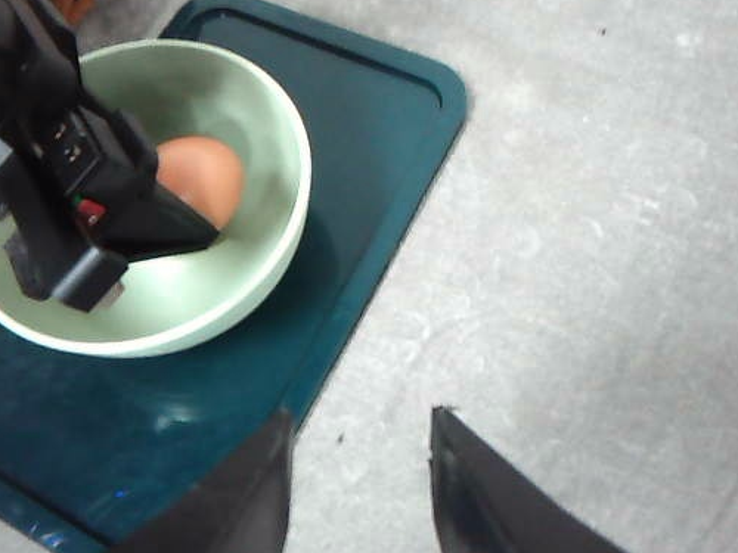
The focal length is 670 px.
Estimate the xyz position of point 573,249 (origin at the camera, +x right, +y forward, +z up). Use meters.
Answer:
(0.090, 0.295, 0.012)

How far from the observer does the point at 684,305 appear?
282 mm

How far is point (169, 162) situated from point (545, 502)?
8.67 inches

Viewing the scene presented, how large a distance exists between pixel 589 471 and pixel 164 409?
0.560 ft

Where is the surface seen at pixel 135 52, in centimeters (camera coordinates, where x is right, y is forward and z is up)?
(-9.6, 27.4, 9.2)

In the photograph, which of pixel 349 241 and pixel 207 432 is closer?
pixel 207 432

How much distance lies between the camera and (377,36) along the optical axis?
0.35m

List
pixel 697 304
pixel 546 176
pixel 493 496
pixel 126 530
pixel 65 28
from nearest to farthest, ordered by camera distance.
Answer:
pixel 493 496
pixel 65 28
pixel 126 530
pixel 697 304
pixel 546 176

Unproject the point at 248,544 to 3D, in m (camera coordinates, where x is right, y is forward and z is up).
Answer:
(-0.016, 0.088, -0.035)

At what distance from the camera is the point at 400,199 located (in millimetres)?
301

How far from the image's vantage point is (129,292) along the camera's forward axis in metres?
0.29

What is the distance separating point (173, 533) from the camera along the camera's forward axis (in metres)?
0.08

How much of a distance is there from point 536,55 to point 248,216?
0.17 metres

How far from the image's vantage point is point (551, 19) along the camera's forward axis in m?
0.34

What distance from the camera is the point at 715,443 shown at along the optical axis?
0.855ft

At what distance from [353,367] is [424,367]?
1.17 inches

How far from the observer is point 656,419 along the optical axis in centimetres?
26.5

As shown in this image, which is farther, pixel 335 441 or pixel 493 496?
pixel 335 441

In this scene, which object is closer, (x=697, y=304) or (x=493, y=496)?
(x=493, y=496)

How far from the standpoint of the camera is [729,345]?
0.28 m

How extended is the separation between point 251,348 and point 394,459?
0.07m

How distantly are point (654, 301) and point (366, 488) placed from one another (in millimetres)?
143

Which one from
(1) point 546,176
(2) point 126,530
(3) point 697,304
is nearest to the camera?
(2) point 126,530
